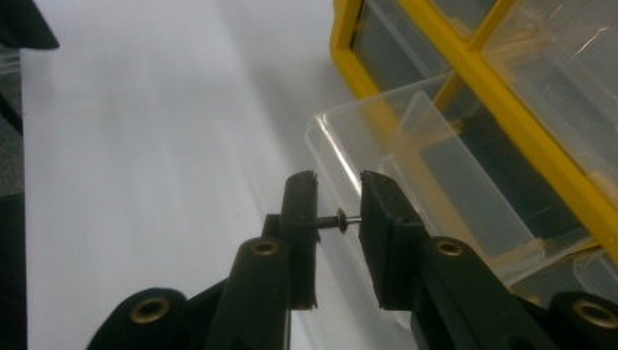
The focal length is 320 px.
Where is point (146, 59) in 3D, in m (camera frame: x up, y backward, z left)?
(0.116, -0.317, 0.163)

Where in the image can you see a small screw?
(340,219)

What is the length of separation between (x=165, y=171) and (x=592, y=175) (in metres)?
0.28

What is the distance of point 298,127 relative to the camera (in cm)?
29.7

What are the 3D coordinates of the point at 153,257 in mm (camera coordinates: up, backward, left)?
(-59, -227, 111)

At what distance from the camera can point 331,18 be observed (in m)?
0.38

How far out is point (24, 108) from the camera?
27.4 cm

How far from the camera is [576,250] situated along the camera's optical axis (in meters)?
0.16

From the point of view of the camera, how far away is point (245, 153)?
10.91 inches

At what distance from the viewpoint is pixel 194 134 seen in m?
0.28

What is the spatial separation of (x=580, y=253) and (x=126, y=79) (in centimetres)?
36.7

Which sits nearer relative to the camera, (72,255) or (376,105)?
(376,105)

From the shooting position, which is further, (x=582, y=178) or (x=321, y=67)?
(x=321, y=67)

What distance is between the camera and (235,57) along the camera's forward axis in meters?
0.33

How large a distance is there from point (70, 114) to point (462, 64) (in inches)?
12.36

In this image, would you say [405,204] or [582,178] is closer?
[405,204]

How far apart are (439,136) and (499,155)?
0.140 feet

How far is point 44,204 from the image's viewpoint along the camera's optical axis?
0.773ft
